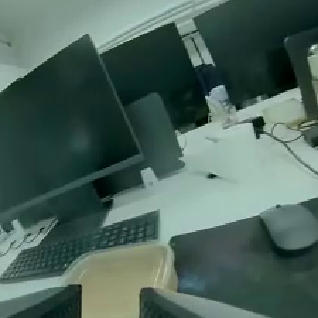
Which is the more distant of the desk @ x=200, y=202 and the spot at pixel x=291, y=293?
desk @ x=200, y=202
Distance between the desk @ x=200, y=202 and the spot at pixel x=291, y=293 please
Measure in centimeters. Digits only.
26.8
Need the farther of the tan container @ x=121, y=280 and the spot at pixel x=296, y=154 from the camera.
spot at pixel x=296, y=154
